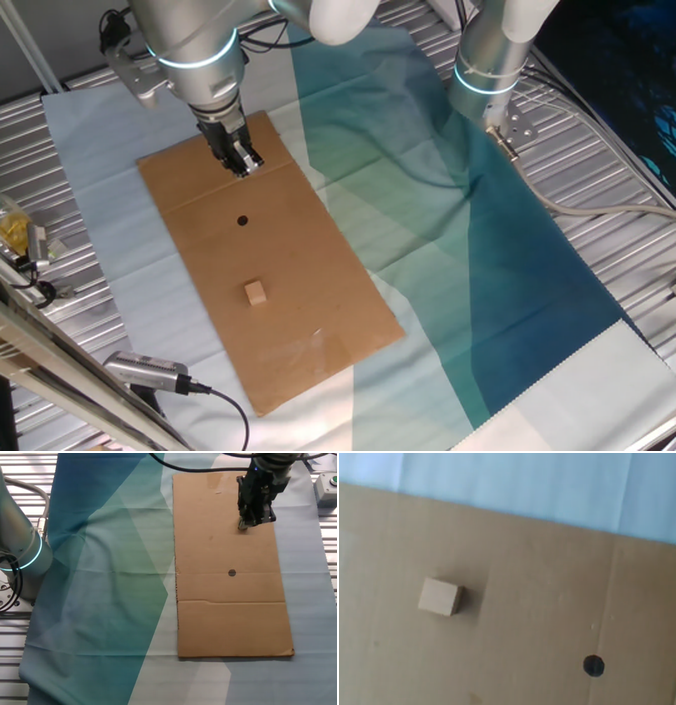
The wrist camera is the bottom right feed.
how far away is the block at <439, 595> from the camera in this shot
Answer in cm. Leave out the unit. 42.7
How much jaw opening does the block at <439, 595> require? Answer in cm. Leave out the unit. 3.5
